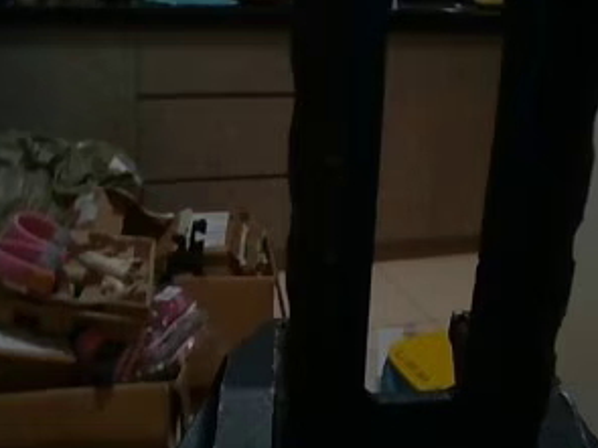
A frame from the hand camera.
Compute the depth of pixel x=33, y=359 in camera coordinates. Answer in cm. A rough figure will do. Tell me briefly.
Roughly 125cm from the viewpoint.
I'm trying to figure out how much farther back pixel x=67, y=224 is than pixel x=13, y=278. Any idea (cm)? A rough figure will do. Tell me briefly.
About 50cm further away.
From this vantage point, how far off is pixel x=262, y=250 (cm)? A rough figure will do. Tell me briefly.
It's roughly 184cm from the lens.
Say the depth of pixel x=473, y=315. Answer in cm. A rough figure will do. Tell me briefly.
Close to 8cm.
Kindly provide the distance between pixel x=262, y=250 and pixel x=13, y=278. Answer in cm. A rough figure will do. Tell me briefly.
Around 67cm.
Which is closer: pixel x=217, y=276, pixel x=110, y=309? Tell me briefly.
Pixel x=110, y=309, it seems.
